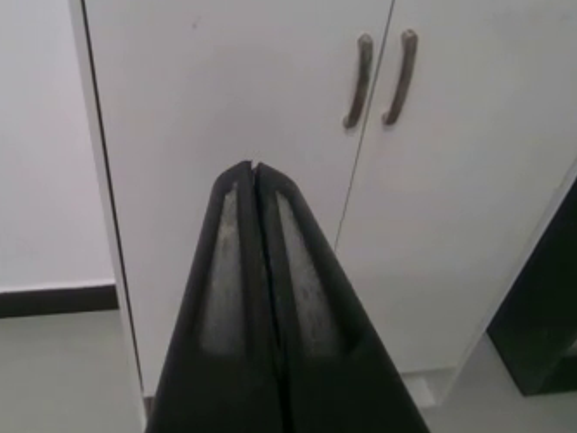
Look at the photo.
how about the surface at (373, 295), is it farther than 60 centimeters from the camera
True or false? True
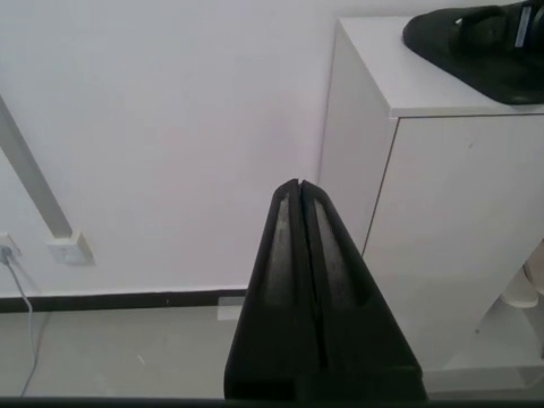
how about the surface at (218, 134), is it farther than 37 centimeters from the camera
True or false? True
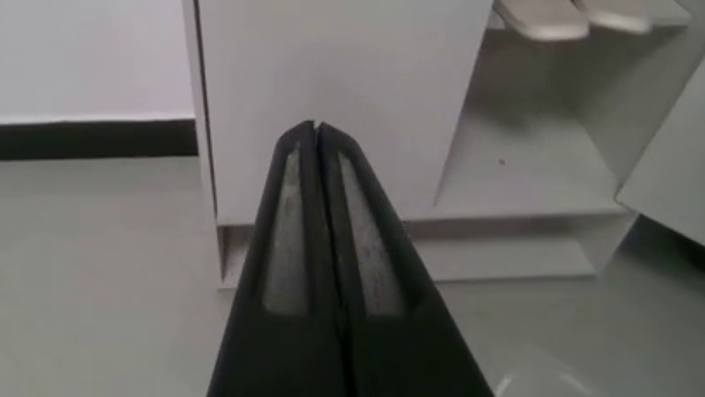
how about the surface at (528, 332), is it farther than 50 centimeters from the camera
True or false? True
